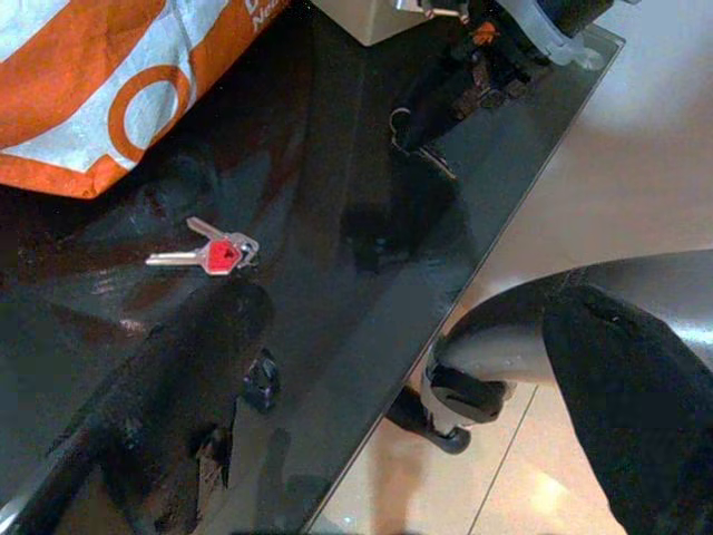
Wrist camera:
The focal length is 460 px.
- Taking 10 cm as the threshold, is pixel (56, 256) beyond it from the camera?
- yes
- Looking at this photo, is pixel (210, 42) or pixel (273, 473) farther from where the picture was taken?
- pixel (210, 42)
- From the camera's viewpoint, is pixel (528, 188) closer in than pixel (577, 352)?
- no
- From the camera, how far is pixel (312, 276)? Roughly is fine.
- 25 cm
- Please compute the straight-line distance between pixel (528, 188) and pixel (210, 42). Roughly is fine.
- 22 cm
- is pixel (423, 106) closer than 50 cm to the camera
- yes
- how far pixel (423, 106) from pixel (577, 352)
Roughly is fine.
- 22 cm
